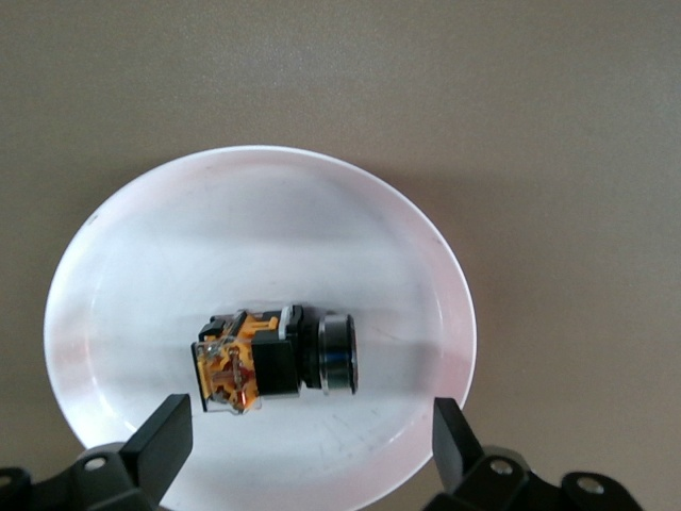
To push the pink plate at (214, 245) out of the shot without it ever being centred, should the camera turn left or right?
right
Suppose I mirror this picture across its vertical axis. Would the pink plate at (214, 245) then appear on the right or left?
right
